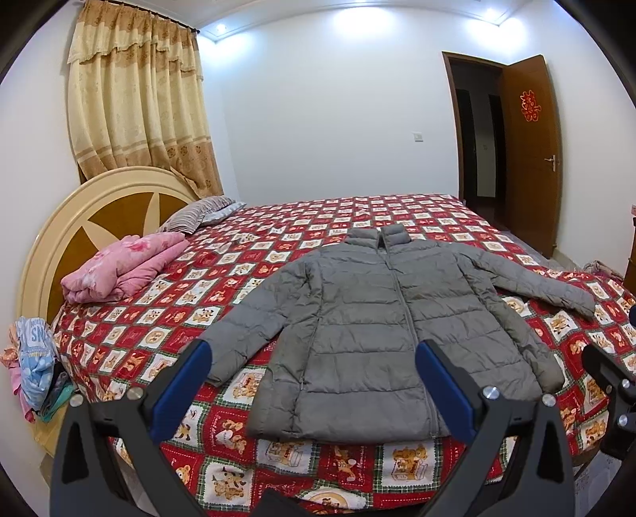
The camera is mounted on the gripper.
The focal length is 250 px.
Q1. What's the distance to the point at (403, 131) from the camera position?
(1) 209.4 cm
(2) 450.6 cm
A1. (1) 209.4 cm

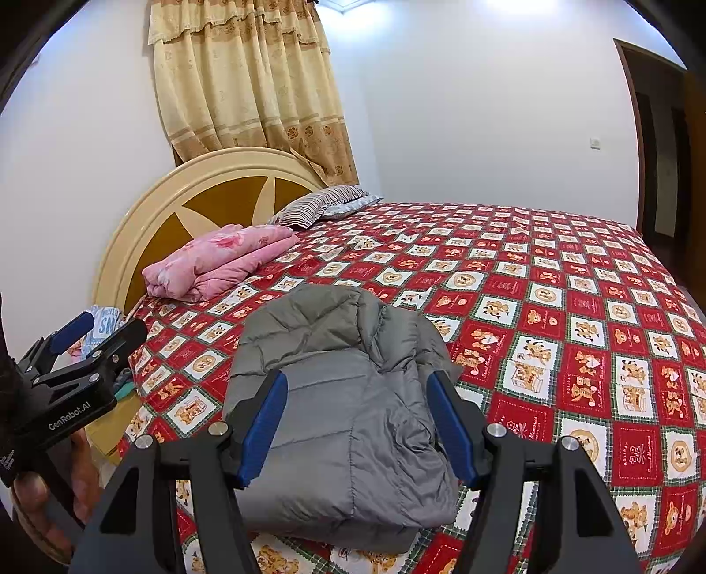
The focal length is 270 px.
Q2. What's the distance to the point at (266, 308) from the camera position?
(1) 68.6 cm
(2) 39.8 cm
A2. (2) 39.8 cm

